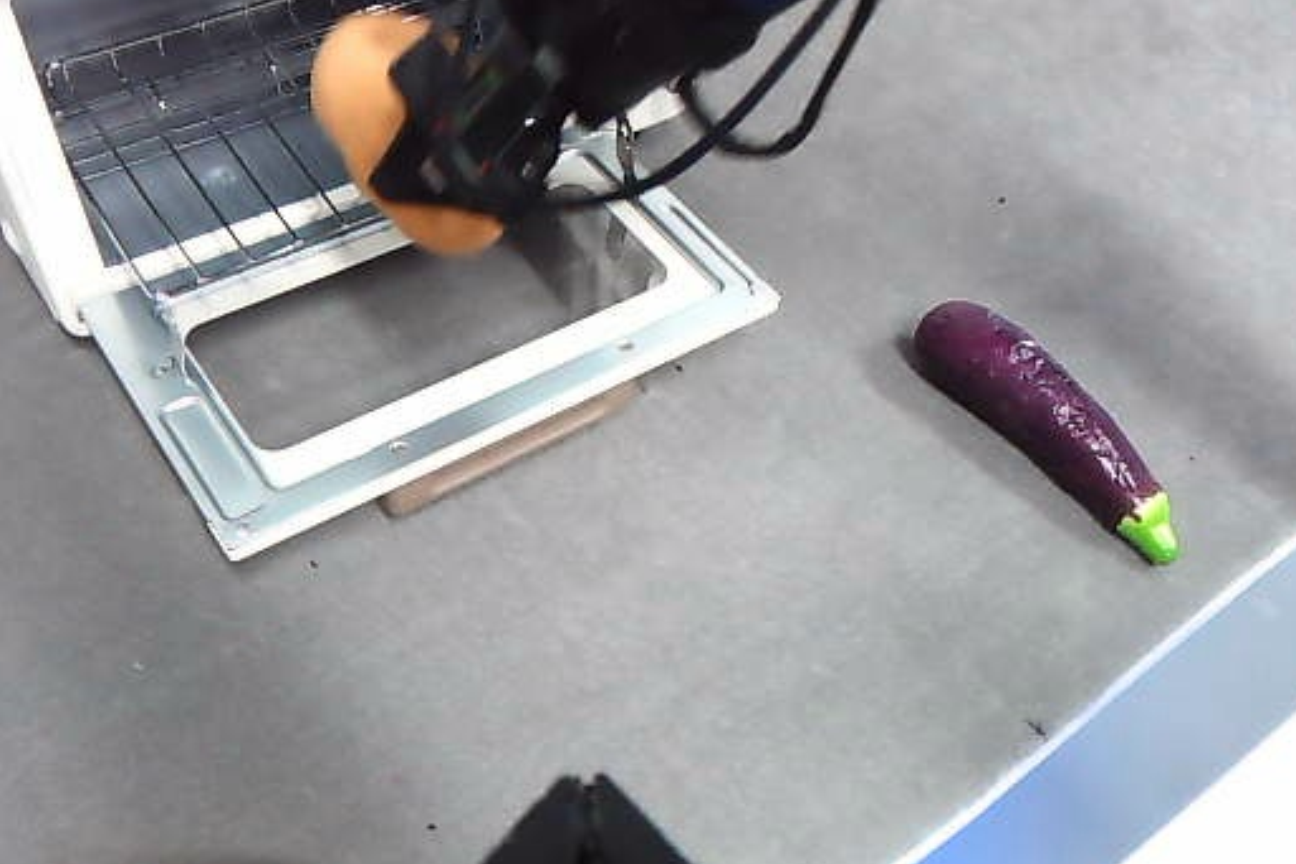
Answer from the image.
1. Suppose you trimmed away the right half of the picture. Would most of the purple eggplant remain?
no
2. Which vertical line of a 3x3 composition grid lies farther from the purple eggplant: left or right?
left
